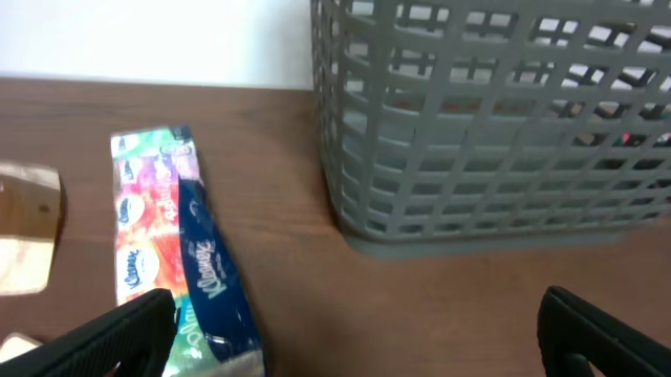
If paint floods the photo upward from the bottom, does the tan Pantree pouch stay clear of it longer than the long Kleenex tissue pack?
yes

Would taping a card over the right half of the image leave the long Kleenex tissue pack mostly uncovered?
yes

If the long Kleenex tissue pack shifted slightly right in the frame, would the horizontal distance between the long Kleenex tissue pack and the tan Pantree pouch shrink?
no

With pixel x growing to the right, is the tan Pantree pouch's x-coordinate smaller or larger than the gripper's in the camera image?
smaller

